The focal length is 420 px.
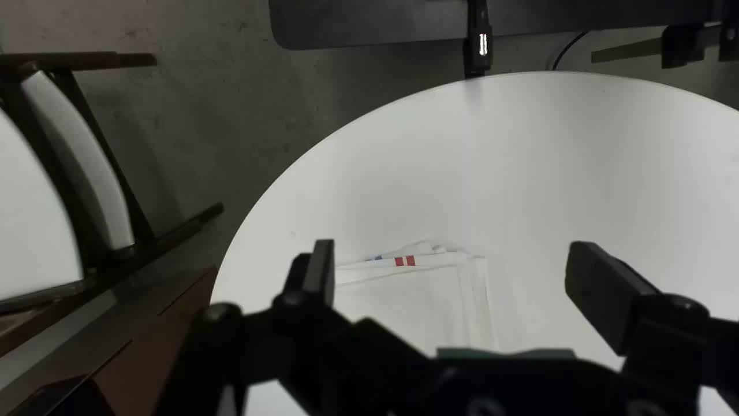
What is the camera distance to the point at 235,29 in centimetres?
124.1

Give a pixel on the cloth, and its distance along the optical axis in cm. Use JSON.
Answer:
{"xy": [413, 303], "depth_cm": 55.3}

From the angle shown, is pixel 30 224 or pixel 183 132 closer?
pixel 30 224

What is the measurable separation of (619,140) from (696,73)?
0.87m

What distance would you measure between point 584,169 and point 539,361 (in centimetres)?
45.6

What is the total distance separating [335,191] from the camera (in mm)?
538

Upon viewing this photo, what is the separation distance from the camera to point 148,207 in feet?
4.70

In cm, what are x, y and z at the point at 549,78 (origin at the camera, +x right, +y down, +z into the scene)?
(19.6, -14.4, 46.5)

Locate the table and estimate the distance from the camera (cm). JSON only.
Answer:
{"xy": [548, 174], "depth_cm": 49.9}

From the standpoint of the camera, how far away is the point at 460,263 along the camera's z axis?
533 millimetres

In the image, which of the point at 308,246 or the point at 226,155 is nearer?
the point at 308,246

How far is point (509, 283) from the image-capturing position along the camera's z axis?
544 millimetres

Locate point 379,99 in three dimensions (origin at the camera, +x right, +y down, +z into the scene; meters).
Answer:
(0.024, -0.320, 1.225)

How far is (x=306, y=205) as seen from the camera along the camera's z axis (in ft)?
1.80

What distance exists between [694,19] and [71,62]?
1140mm

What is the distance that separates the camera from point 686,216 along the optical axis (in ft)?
1.62

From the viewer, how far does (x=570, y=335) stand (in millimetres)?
551

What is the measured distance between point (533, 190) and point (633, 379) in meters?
0.45
